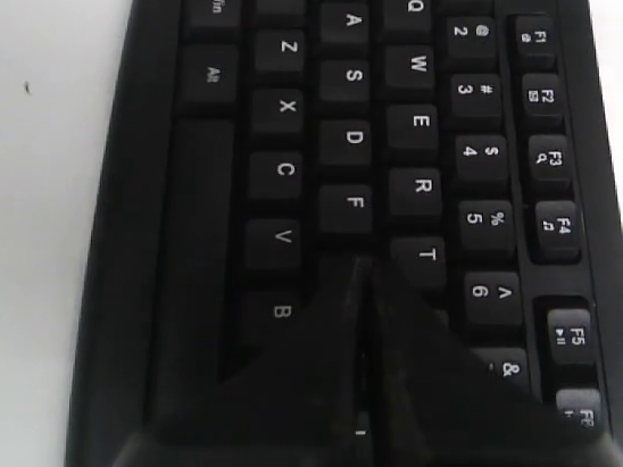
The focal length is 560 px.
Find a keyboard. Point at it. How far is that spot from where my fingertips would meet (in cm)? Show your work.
Where the fingertips would meet: pixel (365, 328), depth ≈ 12.0 cm
Keyboard: pixel (357, 86), depth ≈ 16.1 cm
Forward = object depth - fingertip depth = 16.1 - 12.0 = 4.1 cm
Right of the fingertips ≈ -0.2 cm
Down from the fingertips ≈ -5.8 cm
Straight-line distance = sqrt(forward^2 + right^2 + down^2) = sqrt(4.1^2 + (-0.2)^2 + (-5.8)^2) = 7.1 cm
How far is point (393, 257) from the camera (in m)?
0.147
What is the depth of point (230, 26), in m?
0.165
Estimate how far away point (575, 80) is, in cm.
16.6
